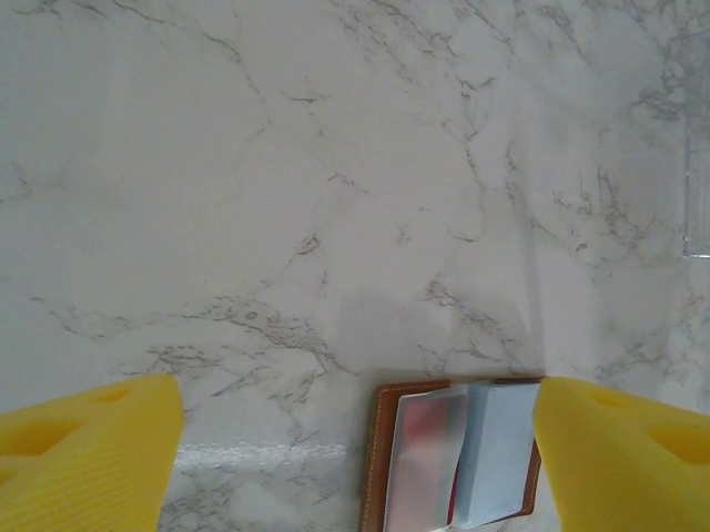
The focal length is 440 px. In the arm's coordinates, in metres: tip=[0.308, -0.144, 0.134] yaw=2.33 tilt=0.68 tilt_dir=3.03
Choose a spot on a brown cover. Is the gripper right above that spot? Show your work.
Brown cover: at (388, 394)
Going straight down, the gripper lands at: (220, 304)
Error right in the picture ≈ 0.089 m
Error up in the picture ≈ -0.058 m
Picture right, in the arm's axes = (cos(yaw), sin(yaw)) = (cos(2.33), sin(2.33)) = (-0.688, 0.725)
Picture up, in the arm's axes = (-sin(yaw), cos(yaw)) = (-0.725, -0.688)
Move = error right × picture right + error up × picture up = 0.089 × (-0.688, 0.725) + (-0.058) × (-0.725, -0.688) = (-0.019, 0.104) m
Goal = tip + move = (0.308, -0.144) + (-0.019, 0.104) = (0.289, -0.040) m
Distance to move = √((-0.019)² + 0.104²) = 0.106 m
Lined up (within 0.02 m)? 0.106 ≥ 0.02, so no
